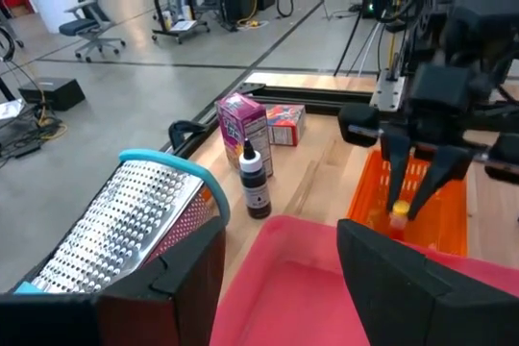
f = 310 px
Please estimate the fingertips' distance from the small yellow-capped bottle @ 400,213. I need it in meters. No need to be exact. Number only.
0.23
